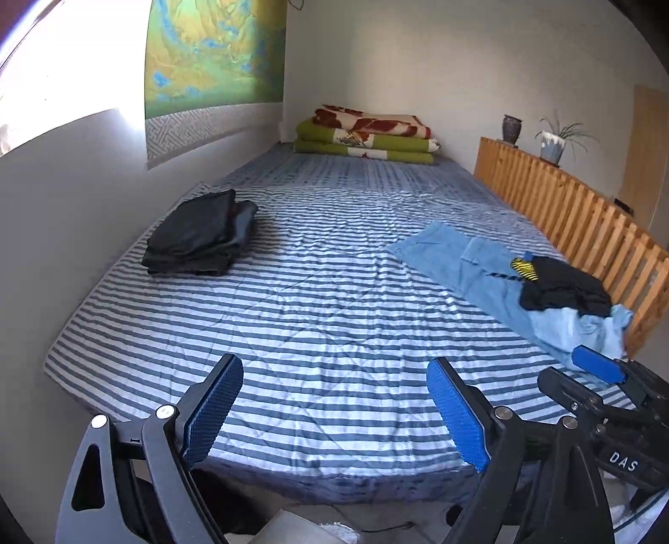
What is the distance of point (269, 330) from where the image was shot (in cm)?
44.0

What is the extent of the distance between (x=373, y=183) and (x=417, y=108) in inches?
45.10

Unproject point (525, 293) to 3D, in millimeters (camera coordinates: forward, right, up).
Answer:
(493, 438, -44)

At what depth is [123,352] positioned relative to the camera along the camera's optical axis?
36.6 cm

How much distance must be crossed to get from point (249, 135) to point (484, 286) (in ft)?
4.705

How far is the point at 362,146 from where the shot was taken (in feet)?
4.948

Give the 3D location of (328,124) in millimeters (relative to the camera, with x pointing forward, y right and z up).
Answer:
(1459, -38, 916)

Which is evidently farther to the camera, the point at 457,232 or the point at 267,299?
the point at 457,232

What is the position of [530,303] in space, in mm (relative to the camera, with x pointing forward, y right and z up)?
(462, 429, -64)

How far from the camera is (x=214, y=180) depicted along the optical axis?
44.07 inches

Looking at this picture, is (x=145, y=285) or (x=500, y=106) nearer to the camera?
(x=145, y=285)

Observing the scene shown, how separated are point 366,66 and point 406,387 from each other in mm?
2095

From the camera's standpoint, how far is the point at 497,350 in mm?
403

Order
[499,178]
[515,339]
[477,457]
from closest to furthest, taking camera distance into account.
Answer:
1. [477,457]
2. [515,339]
3. [499,178]

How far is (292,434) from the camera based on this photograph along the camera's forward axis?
0.293 m

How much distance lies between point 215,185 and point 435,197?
0.959m

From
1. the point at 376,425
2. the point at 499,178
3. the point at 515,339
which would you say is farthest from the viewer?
the point at 499,178

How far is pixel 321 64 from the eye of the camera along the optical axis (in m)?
1.553

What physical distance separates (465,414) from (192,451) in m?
0.093

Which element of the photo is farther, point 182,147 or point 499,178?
point 499,178

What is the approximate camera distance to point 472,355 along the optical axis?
0.399 meters

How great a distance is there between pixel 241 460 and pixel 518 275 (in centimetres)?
71.3

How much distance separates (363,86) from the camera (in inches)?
64.54
